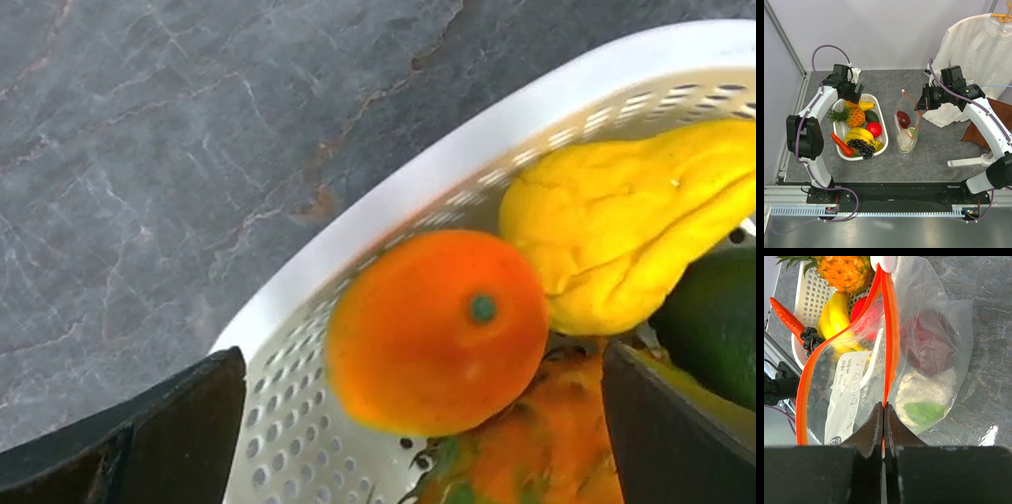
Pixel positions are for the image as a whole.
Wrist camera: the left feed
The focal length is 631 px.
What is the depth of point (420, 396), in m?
0.161
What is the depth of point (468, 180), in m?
0.168
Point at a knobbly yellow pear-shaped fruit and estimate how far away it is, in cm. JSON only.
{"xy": [628, 218], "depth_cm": 18.5}
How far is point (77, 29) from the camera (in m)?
0.258
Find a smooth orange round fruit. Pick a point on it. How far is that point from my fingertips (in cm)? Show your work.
Where the fingertips would meet: pixel (421, 362), depth: about 14.9 cm
Smooth orange round fruit: pixel (436, 330), depth: about 15.3 cm
Forward = object depth - fingertip depth = 15.3 - 14.9 = 0.4 cm
Right of the fingertips: about 0.3 cm
Down from the fingertips: about -0.7 cm
Straight-line distance = sqrt(forward^2 + right^2 + down^2) = sqrt(0.4^2 + 0.3^2 + (-0.7)^2) = 0.9 cm
